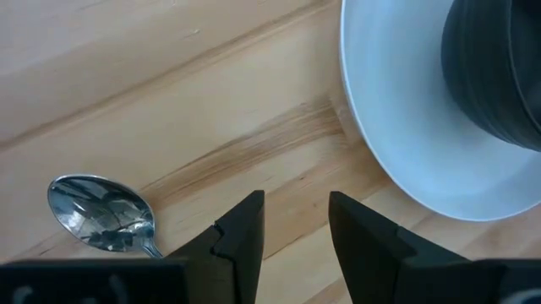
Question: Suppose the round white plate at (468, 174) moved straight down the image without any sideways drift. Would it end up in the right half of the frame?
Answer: yes

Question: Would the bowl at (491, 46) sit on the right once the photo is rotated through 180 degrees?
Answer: no

